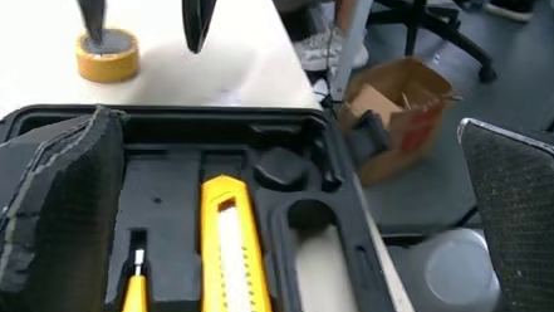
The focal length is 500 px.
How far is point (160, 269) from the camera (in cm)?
23.2
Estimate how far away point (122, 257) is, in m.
0.236
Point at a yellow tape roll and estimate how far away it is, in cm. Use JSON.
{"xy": [112, 62], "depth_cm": 36.6}
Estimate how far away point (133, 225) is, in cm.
25.2
